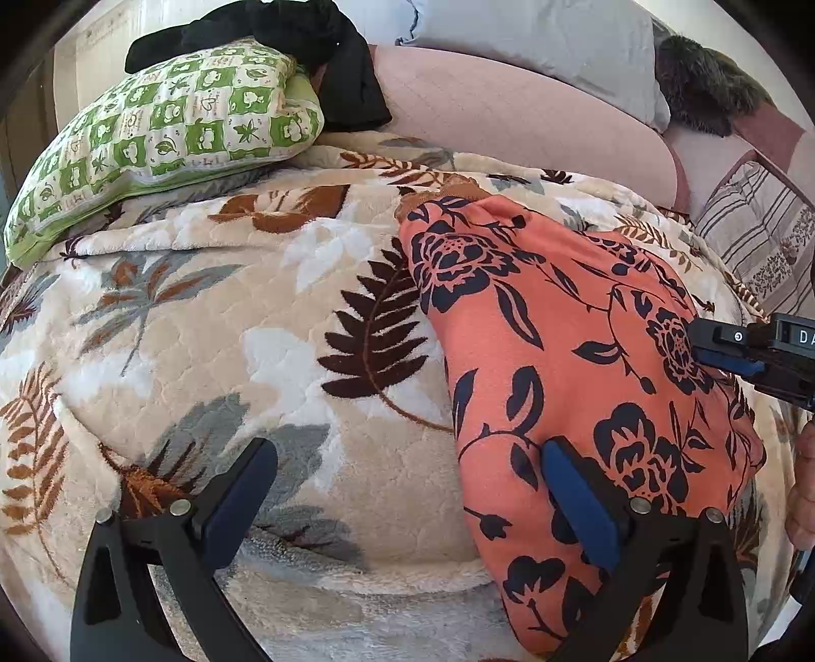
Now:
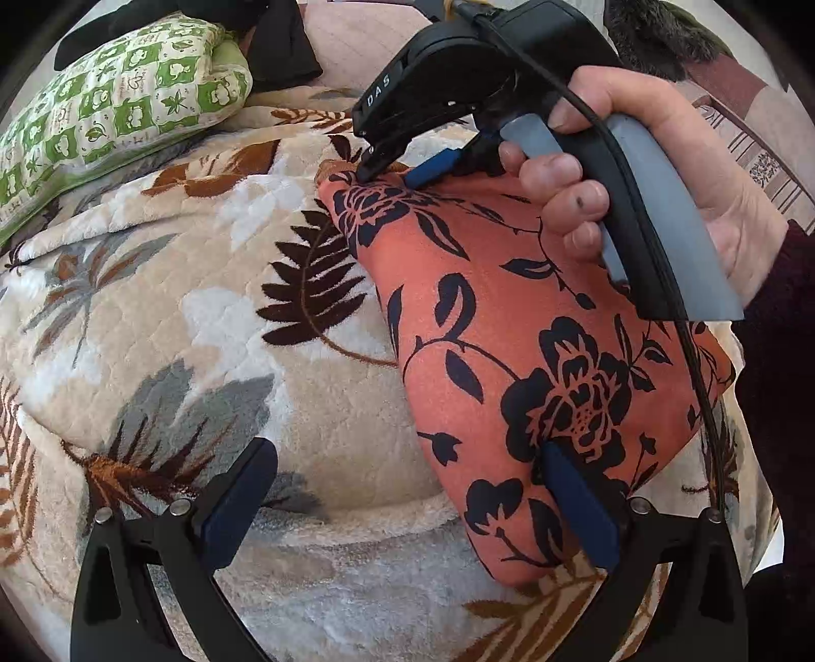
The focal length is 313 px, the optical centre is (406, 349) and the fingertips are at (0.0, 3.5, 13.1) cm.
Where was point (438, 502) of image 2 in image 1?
[475, 567]
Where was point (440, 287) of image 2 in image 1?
[514, 380]
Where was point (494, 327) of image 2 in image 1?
[558, 421]
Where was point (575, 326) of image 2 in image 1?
[638, 410]
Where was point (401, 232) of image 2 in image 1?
[480, 311]
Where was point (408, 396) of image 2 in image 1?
[465, 473]
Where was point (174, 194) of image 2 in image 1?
[242, 224]
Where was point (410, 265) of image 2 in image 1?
[486, 350]
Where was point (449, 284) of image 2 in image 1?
[522, 377]
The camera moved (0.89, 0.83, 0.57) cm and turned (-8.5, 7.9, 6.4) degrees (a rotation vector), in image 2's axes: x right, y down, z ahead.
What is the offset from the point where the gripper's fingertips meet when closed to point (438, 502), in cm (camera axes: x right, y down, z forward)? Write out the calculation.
Same point in image 1: (475, 567)
Lens distortion: too large to triangulate
Estimated depth ≈ 11.5 cm
Right of the camera ≈ 1.3 cm
Down from the camera ≈ 6.2 cm
Offset = (right, down, depth) - fingertips = (1.3, 6.2, 11.5) - (0.0, 3.5, 13.1) = (1.3, 2.7, -1.6) cm
Between the fingers? no
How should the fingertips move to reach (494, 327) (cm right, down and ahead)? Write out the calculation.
Same point in image 1: (558, 421)
Lens distortion: too large to triangulate
Estimated depth ≈ 10.9 cm
Right of the camera = (x - centre x) * depth / focal length = (494 - 406) * 10.9 / 313 = 3.1 cm
Down from the camera = (y - centre y) * depth / focal length = (327 - 349) * 10.9 / 313 = -0.8 cm
Offset = (right, down, depth) - fingertips = (3.1, -0.8, 10.9) - (0.0, 3.5, 13.1) = (3.1, -4.3, -2.2) cm
Between the fingers? no
